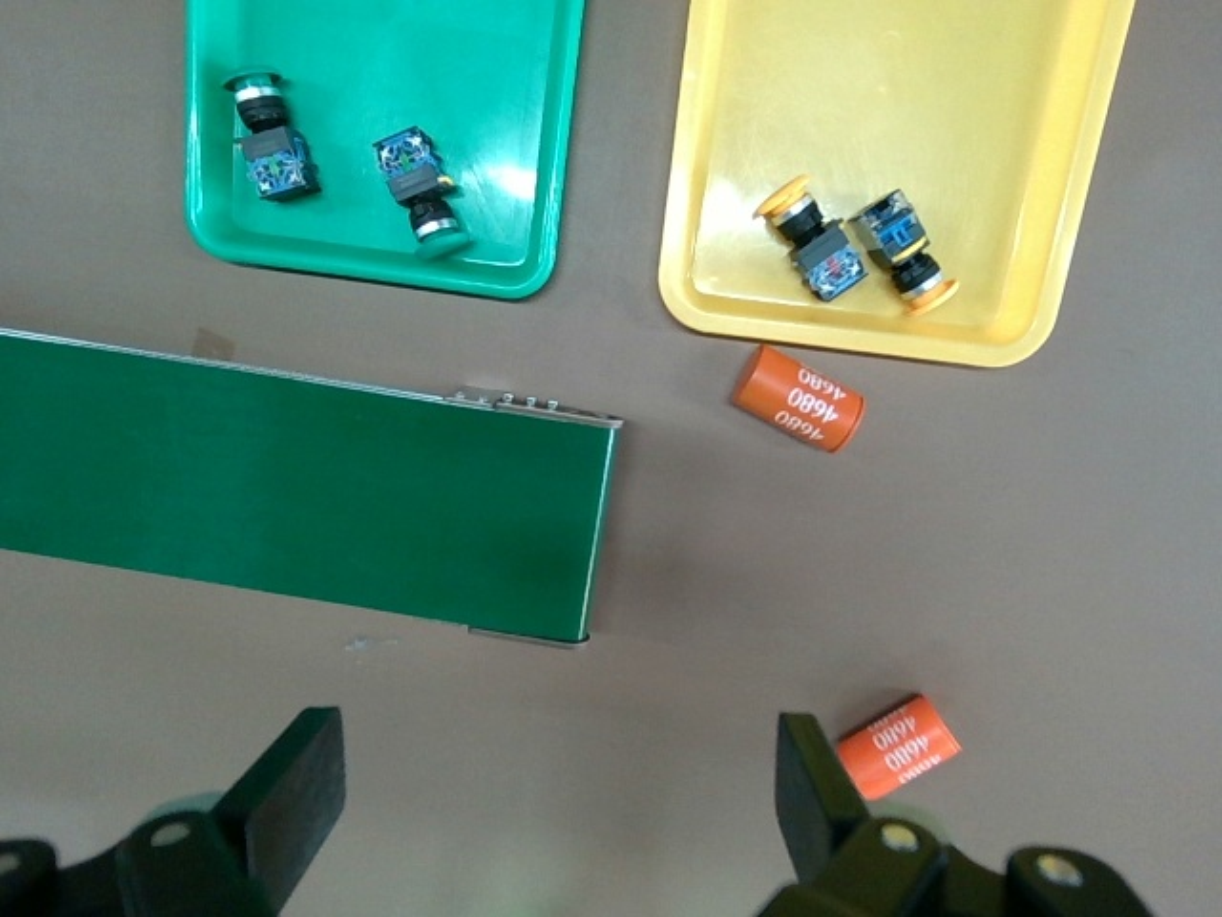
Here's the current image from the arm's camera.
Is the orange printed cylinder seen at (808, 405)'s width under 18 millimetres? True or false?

False

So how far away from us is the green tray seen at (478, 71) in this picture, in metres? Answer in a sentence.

The green tray seen at (478, 71) sits 0.49 metres from the camera.

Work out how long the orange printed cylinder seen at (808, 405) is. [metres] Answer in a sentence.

Physically, the orange printed cylinder seen at (808, 405) is about 0.09 metres in length.

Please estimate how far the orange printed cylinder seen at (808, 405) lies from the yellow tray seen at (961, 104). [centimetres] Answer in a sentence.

The yellow tray seen at (961, 104) lies at a distance from the orange printed cylinder seen at (808, 405) of about 22 centimetres.

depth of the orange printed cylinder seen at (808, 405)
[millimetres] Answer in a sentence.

The orange printed cylinder seen at (808, 405) appears at a camera distance of 502 millimetres.

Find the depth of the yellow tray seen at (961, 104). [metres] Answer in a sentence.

The yellow tray seen at (961, 104) sits 0.48 metres from the camera.

